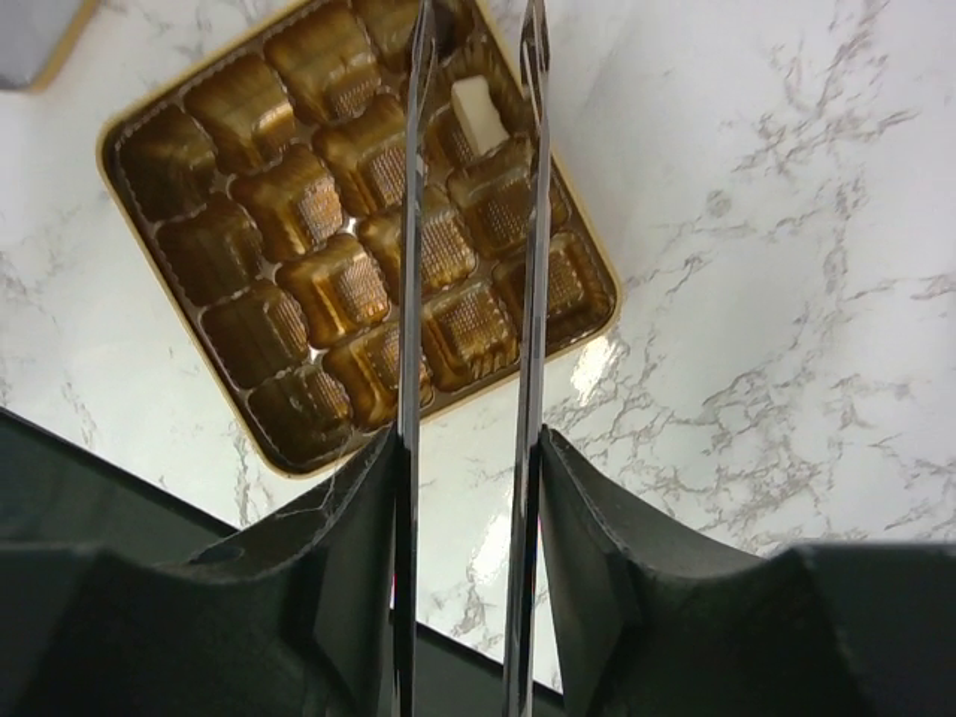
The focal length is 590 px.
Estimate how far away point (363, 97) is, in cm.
26.9
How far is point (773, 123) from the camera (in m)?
0.278
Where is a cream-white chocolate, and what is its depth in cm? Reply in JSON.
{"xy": [478, 114], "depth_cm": 26.4}
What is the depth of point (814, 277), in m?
0.288
